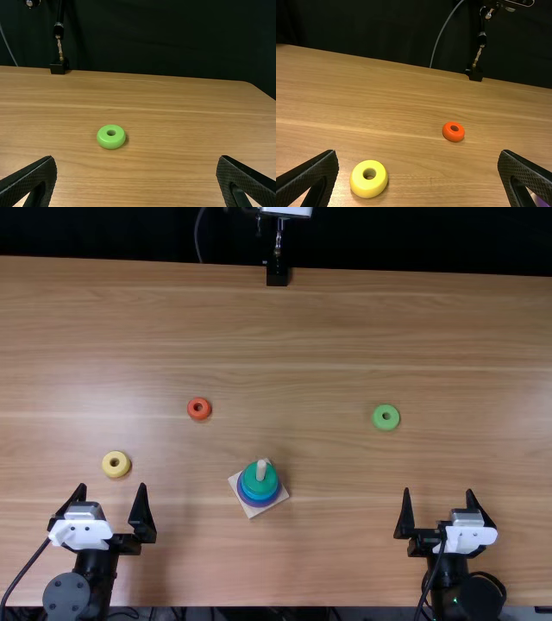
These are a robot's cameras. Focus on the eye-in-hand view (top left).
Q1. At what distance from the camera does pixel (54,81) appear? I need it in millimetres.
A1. About 515 millimetres.

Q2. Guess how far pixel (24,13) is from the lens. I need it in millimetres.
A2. About 590 millimetres.

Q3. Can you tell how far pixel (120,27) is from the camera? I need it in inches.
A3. About 24.6 inches.

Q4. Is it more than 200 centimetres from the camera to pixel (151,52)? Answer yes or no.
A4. No.

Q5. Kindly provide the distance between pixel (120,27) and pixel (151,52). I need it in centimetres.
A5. About 15.0 centimetres.

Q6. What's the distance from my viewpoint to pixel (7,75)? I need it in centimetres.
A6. About 53.2 centimetres.

